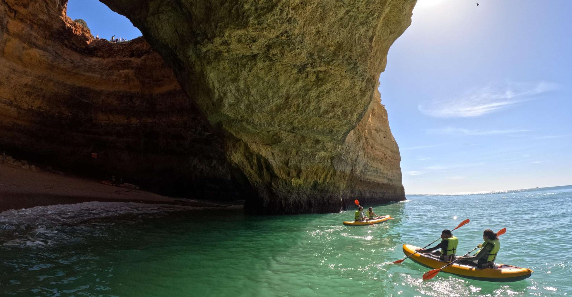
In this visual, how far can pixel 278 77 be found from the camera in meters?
10.7

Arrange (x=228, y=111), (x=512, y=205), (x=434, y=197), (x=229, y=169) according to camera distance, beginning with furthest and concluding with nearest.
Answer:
(x=434, y=197) → (x=512, y=205) → (x=229, y=169) → (x=228, y=111)

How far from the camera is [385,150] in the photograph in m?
25.4

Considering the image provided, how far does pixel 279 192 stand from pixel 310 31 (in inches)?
320

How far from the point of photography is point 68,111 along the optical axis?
18.5 metres

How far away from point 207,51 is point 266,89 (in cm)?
248

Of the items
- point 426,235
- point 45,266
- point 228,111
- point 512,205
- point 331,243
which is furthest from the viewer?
point 512,205

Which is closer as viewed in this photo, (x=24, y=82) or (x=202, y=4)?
(x=202, y=4)

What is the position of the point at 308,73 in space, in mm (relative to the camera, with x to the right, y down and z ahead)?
(801, -2725, 10586)

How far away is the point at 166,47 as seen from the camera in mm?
10836

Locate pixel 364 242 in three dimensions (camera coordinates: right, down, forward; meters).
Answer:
(2.17, 2.62, 8.13)

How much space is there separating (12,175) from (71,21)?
1122 cm

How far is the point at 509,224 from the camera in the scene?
12422mm

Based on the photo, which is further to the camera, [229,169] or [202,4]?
[229,169]

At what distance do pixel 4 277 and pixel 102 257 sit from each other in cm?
153

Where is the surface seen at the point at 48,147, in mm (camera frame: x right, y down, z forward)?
(-14767, -61, 18203)

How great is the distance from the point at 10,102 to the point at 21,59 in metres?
2.44

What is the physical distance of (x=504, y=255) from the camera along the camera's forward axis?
7117 millimetres

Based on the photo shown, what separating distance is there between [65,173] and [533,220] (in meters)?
25.1

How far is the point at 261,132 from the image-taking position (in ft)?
42.9

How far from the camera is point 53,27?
56.0ft

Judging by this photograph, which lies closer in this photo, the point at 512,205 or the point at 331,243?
the point at 331,243

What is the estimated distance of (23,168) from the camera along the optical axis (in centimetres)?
1470
